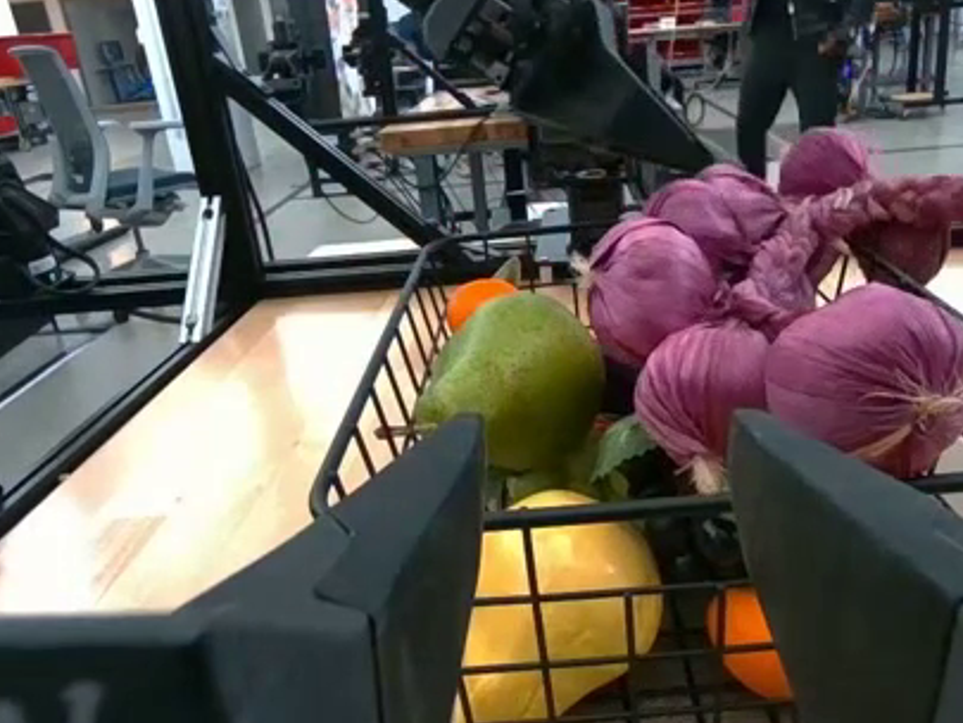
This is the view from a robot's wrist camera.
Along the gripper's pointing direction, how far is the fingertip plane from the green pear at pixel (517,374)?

7.2 in

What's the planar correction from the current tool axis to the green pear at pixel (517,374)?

left: 0.9 in and down: 2.9 in

